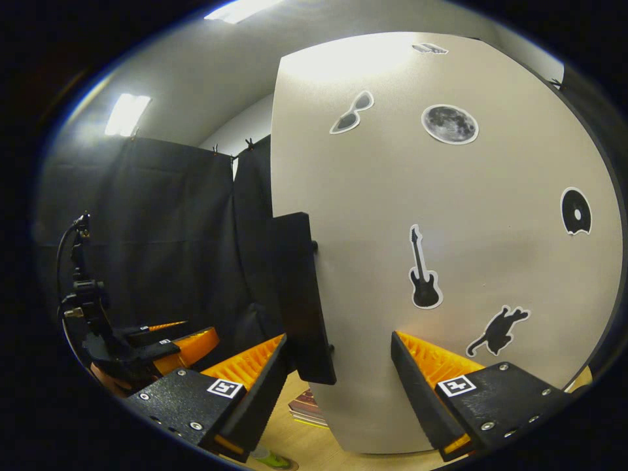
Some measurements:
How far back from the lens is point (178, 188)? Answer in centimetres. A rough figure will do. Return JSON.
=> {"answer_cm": 119}
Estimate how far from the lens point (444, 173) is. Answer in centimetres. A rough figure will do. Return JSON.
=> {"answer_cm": 11}
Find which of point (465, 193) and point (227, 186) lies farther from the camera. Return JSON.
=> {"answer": "point (227, 186)"}
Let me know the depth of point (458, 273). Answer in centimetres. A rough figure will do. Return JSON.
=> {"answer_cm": 10}
